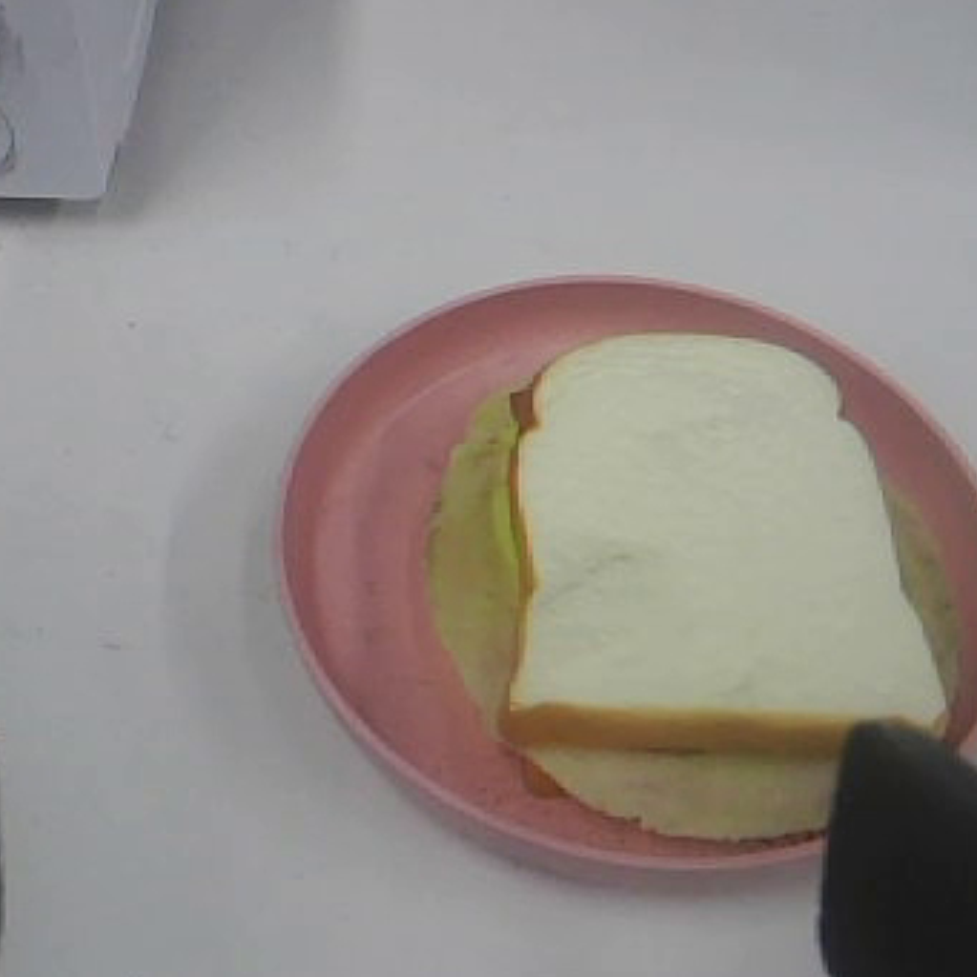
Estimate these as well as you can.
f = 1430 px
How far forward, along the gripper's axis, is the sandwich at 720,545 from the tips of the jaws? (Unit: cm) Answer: 24.0 cm.
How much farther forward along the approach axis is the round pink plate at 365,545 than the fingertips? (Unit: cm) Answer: 29.0 cm.
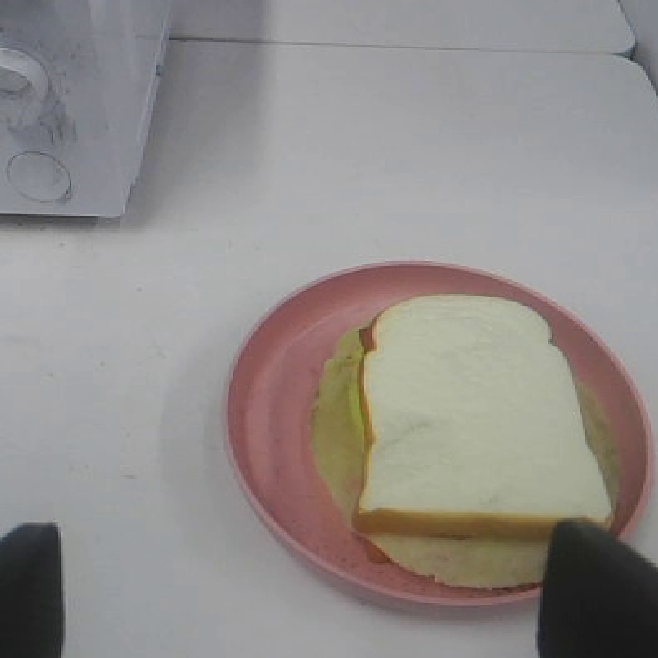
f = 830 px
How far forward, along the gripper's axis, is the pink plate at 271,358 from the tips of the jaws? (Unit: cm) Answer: 31.6 cm.
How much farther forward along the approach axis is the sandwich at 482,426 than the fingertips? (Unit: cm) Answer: 23.6 cm.
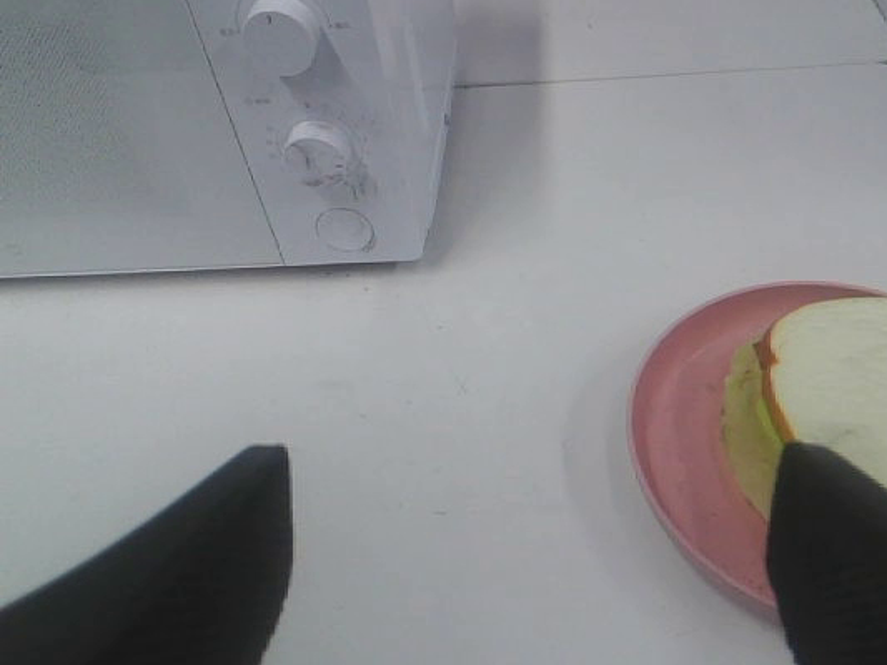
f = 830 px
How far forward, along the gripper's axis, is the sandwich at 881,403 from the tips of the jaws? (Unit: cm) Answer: 24.6 cm.
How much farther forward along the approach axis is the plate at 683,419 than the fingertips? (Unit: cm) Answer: 29.3 cm.
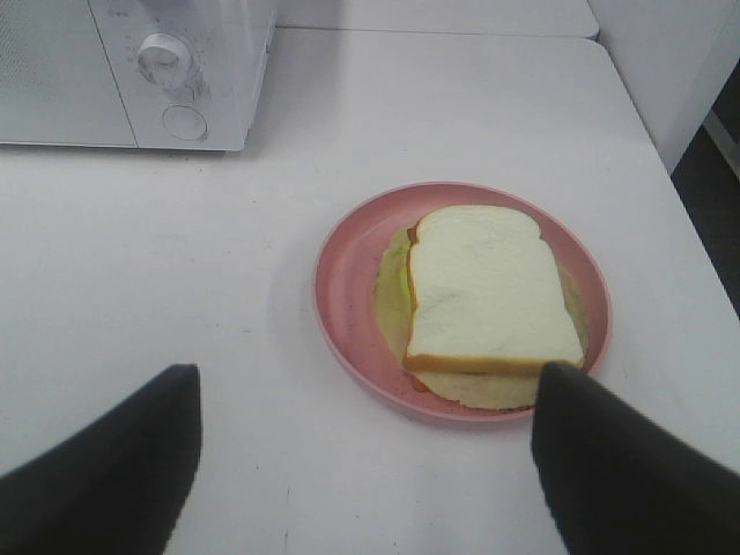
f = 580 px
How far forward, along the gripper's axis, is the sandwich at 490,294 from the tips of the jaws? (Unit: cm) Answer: 23.8 cm.
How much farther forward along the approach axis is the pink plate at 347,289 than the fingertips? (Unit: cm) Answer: 29.0 cm.
